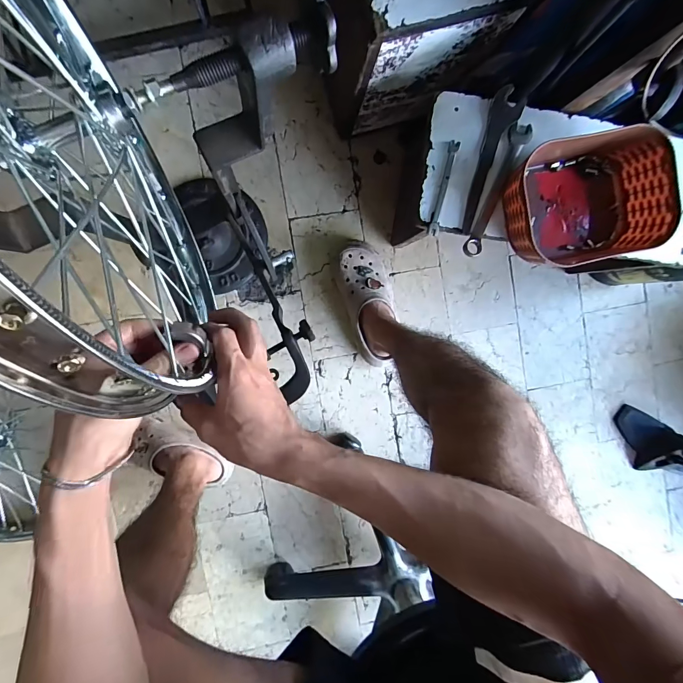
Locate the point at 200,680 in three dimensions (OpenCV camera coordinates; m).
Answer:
(-0.126, 0.300, 0.334)

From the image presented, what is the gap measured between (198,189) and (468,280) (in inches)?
23.25

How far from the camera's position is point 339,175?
2.350 feet

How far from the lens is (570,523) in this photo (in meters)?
0.303

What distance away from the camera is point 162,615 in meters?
0.364

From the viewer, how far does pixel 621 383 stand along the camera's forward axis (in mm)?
856

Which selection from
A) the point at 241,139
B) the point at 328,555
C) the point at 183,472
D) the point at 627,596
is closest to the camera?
the point at 627,596

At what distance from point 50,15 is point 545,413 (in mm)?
1049

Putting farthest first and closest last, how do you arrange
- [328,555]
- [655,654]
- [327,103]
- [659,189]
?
[328,555]
[327,103]
[659,189]
[655,654]

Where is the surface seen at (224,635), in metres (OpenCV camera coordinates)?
(-0.255, 0.630, 0.803)

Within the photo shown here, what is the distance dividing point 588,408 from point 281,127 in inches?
35.91

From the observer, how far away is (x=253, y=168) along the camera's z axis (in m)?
0.698

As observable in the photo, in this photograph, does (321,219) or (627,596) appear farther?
(321,219)

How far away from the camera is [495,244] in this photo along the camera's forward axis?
772mm

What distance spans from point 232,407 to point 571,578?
0.819 ft

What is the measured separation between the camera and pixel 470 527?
0.841 feet

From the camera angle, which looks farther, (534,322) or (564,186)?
(534,322)

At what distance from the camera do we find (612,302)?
830 millimetres

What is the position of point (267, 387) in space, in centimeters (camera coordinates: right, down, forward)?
(-6.3, 3.8, 30.6)

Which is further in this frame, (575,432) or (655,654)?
(575,432)

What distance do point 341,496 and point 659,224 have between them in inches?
22.22

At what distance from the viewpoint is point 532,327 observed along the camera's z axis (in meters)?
0.816

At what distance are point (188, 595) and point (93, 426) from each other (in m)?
0.729
